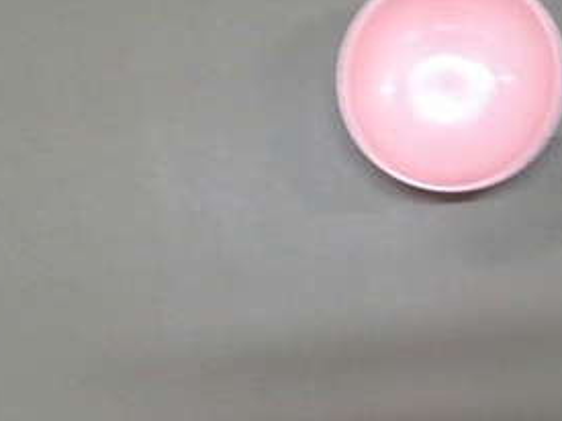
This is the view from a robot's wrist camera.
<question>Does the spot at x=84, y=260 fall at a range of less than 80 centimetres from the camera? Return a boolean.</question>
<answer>True</answer>
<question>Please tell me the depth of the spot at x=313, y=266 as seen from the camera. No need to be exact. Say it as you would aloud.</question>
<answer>Fifty-five centimetres.</answer>
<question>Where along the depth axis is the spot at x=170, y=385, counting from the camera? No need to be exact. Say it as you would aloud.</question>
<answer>Fifty-five centimetres.</answer>
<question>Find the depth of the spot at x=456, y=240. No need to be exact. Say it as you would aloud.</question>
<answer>Fifty-four centimetres.</answer>
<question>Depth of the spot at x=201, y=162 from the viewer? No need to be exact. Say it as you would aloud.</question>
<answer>Fifty-six centimetres.</answer>
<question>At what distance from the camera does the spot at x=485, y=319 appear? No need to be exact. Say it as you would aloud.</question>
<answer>Fifty-three centimetres.</answer>
